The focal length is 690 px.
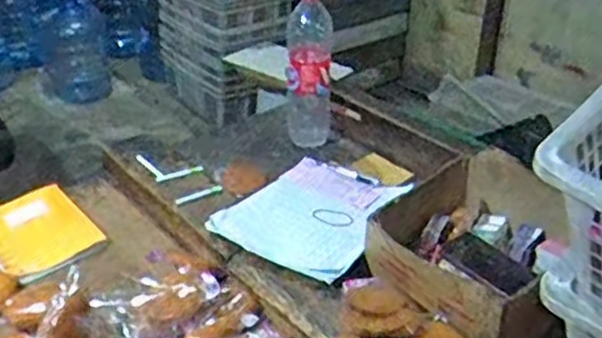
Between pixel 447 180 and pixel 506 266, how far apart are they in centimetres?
16.3

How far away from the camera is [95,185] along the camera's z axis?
4.194 ft

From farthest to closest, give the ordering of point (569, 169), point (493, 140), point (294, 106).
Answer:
point (493, 140) → point (294, 106) → point (569, 169)

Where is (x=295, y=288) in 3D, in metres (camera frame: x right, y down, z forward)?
(-0.009, 0.169, 0.980)

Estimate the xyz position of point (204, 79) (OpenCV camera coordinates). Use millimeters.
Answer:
(-405, -372, 2836)

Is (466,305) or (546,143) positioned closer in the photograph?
(546,143)

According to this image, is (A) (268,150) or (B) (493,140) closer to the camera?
(A) (268,150)

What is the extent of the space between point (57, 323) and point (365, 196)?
60.3cm

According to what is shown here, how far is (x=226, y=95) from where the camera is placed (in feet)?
9.200

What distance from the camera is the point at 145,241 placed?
1.137 m

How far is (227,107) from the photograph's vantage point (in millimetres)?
2833

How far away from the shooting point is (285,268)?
3.308 ft

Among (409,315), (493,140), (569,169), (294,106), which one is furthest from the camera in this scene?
(493,140)

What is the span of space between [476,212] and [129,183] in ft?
2.023

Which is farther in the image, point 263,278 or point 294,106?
point 294,106

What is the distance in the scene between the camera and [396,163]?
140.5 centimetres

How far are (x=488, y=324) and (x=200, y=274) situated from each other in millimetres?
396

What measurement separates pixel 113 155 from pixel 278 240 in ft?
1.370

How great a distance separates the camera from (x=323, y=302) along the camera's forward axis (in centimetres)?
95.0

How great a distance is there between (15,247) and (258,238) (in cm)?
41.4

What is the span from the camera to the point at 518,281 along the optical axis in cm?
107.9

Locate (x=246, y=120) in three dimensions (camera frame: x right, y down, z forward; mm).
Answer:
(-224, -199, 2788)

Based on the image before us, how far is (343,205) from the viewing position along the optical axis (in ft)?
3.930
